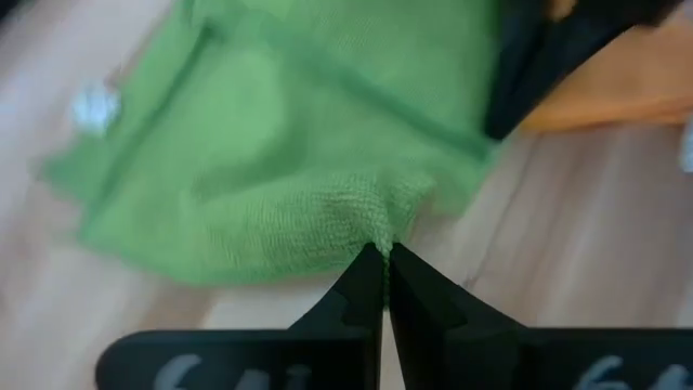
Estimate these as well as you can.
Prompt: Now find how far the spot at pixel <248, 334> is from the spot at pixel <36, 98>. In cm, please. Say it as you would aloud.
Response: Twenty-six centimetres

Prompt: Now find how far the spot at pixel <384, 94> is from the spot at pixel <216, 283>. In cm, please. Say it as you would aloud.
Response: Twelve centimetres

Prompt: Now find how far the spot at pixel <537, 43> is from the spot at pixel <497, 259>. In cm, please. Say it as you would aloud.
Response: Nine centimetres

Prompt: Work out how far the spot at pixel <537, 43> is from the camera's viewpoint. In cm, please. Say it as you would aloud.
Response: Fourteen centimetres

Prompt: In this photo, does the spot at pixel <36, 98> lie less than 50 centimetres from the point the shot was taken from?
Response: Yep

